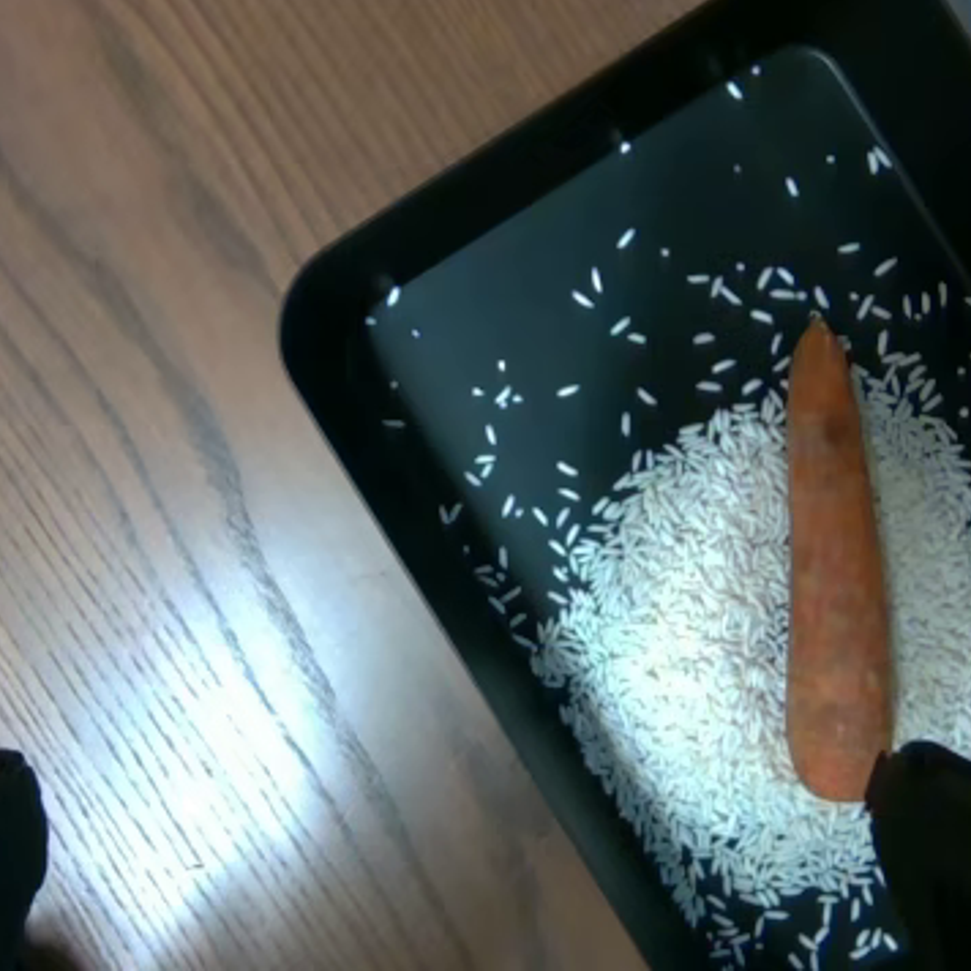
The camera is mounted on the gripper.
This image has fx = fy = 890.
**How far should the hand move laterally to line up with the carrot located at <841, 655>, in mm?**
103 mm to the right

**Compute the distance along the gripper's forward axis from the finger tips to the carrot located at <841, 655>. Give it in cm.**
11.8 cm

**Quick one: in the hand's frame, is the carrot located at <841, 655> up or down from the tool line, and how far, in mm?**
71 mm down

